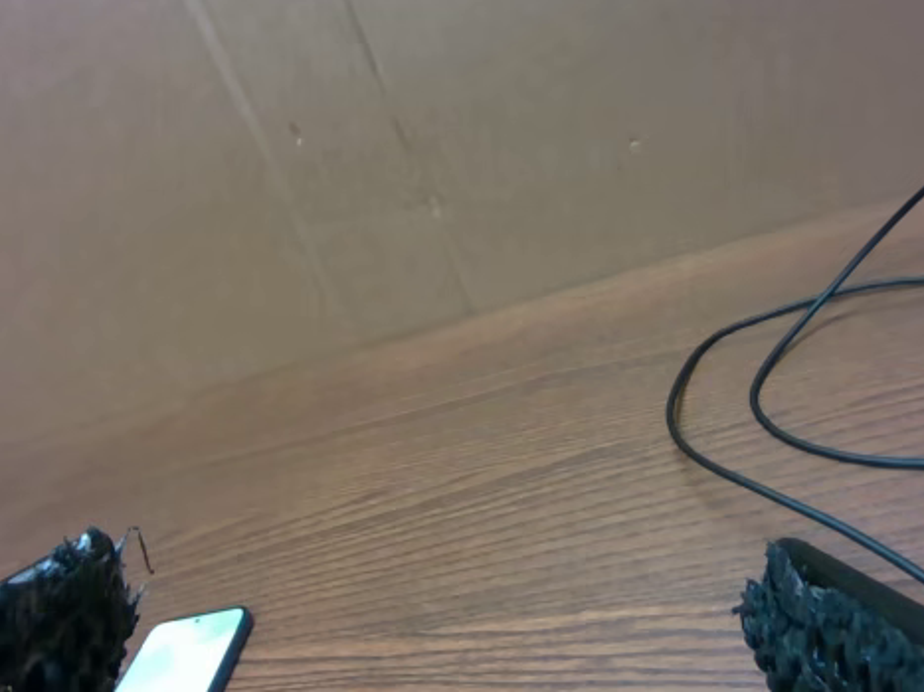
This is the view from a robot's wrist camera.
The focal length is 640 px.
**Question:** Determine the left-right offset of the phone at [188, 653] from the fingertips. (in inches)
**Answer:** Approximately 6.1 inches left.

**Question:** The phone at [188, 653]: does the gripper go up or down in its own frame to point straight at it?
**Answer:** The gripper should go down.

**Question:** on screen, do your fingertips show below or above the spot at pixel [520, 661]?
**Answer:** In the shot, the fingertips are above the spot at pixel [520, 661].

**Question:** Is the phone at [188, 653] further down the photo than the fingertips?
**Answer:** Yes.

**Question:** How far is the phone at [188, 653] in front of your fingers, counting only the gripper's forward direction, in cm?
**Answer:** Looks like 18.7 centimeters.

